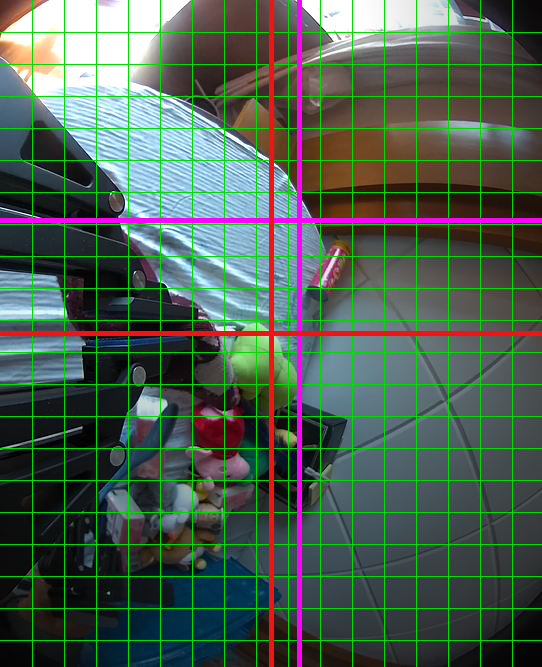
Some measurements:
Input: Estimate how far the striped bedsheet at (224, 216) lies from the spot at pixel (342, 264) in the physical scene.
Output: 40.8 centimeters
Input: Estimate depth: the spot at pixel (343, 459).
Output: 66.6 centimeters
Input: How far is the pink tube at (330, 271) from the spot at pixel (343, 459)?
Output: 55.6 centimeters
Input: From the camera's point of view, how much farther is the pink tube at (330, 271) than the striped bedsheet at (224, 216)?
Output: 22.5 centimeters
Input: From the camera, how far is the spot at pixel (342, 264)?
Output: 72.5 centimeters
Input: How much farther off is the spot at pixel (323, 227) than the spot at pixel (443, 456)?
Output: 27.3 centimeters
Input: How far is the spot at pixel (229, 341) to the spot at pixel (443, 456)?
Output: 62.5 centimeters
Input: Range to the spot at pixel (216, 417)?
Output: 45.7 centimeters
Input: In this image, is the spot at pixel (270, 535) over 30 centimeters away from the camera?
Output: yes
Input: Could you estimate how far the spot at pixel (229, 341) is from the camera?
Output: 47.8 centimeters
